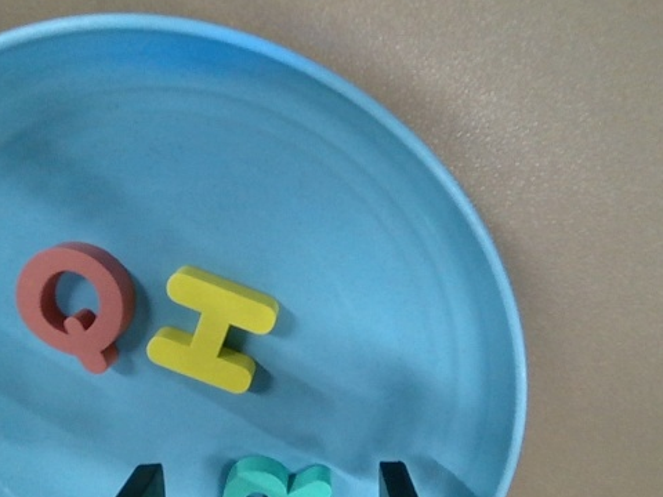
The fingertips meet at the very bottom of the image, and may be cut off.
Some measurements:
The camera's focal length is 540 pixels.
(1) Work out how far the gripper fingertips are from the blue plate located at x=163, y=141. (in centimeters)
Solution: 10.5 cm
